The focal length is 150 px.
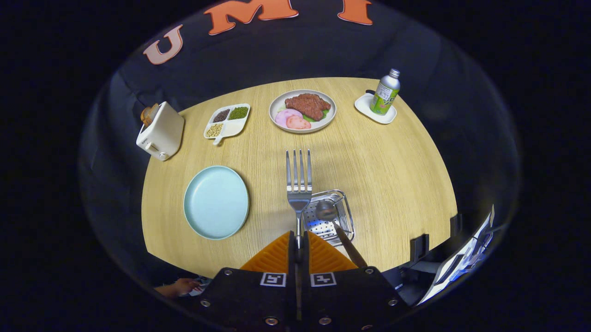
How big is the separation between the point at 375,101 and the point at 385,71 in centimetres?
37.3

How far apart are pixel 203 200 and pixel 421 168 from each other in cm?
62.8

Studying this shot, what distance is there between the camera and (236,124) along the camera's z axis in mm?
441

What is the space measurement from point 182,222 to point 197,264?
15.4cm

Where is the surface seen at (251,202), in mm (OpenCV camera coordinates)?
(-115, 86, 348)

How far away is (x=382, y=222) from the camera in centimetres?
30.0

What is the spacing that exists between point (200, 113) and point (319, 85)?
0.539m

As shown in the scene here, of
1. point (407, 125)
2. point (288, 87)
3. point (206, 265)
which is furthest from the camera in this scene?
point (288, 87)

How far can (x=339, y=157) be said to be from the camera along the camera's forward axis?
374 mm

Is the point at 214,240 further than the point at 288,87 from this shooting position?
No

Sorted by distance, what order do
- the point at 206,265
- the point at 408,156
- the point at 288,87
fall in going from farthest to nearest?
the point at 288,87 → the point at 408,156 → the point at 206,265

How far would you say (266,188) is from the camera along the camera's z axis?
14.09 inches

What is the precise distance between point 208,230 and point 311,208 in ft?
0.888

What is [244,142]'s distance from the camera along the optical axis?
421mm

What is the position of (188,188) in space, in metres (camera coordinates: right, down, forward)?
(-0.309, 0.054, 0.336)

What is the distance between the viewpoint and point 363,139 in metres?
0.391

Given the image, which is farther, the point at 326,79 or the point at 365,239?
the point at 326,79

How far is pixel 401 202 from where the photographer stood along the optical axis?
31.2cm

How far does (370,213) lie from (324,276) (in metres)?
0.297

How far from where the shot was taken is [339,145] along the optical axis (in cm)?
38.9

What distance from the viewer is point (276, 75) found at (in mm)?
555

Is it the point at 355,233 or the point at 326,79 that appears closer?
the point at 355,233

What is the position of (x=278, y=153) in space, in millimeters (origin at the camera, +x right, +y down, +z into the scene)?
(-54, -56, 392)
